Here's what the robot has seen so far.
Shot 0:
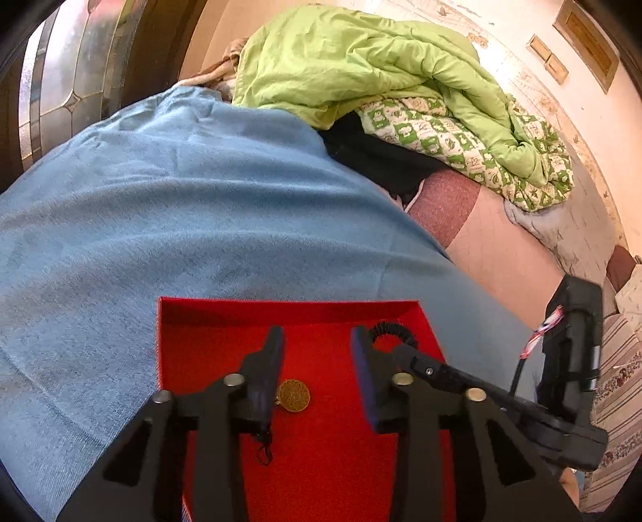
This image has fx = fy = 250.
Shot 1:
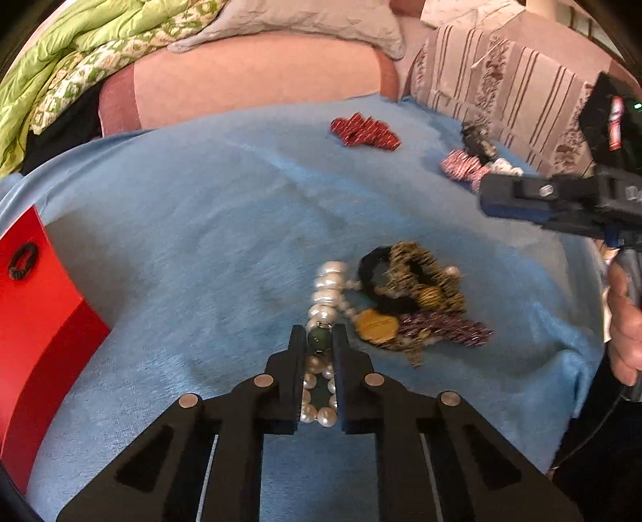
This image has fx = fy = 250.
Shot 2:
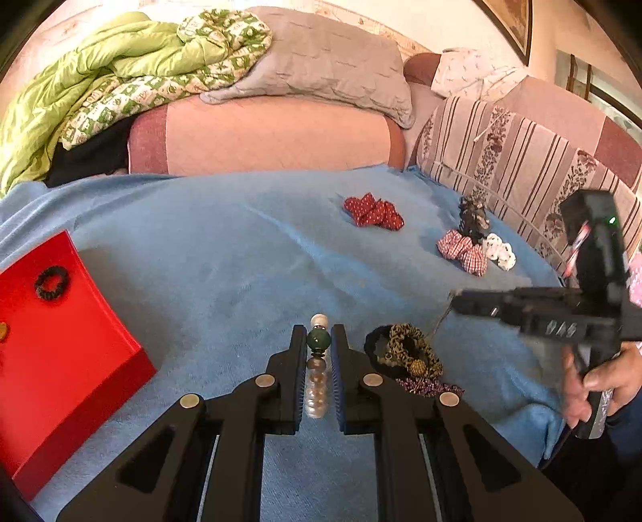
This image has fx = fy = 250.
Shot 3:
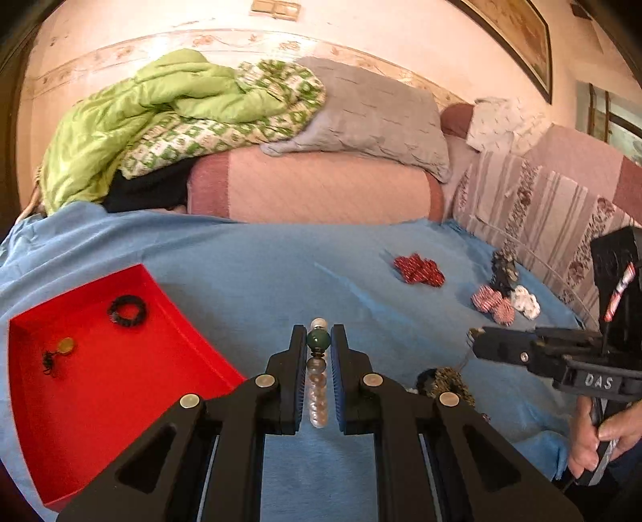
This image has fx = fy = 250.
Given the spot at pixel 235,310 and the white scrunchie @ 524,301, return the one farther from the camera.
white scrunchie @ 524,301
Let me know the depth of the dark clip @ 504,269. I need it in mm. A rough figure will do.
477
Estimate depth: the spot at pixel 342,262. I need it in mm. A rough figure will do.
452
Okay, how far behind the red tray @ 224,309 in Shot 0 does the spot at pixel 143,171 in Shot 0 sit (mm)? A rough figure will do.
55
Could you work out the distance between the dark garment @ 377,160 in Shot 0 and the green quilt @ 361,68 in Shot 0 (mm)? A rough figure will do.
195
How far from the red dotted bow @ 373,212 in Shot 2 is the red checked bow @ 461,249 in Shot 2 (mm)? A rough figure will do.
153
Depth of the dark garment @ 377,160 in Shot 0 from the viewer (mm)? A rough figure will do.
459
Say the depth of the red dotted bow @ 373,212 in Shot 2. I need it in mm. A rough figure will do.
369
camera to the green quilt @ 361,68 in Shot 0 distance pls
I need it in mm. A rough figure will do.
327
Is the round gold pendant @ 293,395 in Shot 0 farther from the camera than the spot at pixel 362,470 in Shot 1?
Yes
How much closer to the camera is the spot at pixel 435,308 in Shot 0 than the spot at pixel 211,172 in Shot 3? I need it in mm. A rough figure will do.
197
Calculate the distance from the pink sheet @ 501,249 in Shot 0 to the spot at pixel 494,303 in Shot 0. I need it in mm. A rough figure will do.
126
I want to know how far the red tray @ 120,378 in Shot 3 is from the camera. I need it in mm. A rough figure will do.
165
